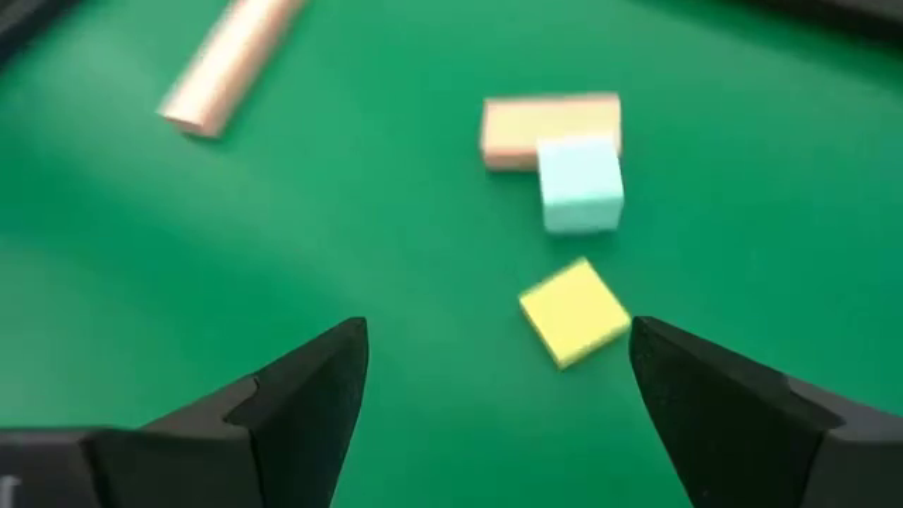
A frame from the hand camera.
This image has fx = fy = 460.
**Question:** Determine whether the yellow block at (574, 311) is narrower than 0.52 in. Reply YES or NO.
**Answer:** NO

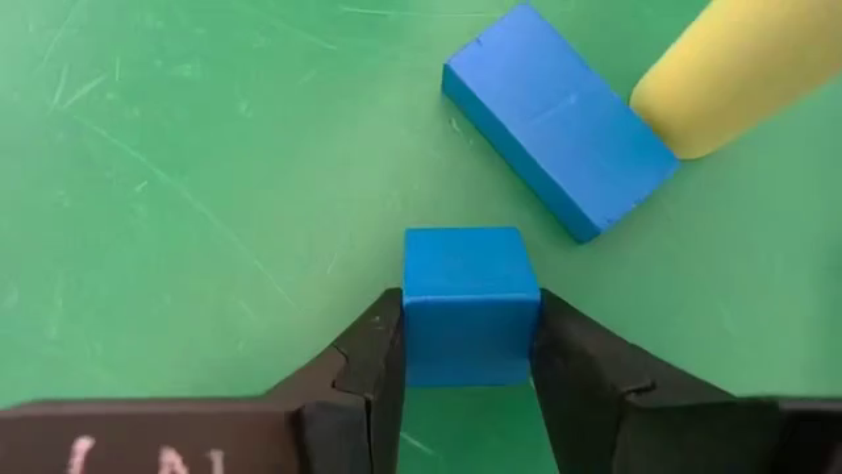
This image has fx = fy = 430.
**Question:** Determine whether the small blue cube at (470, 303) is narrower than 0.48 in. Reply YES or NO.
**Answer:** NO

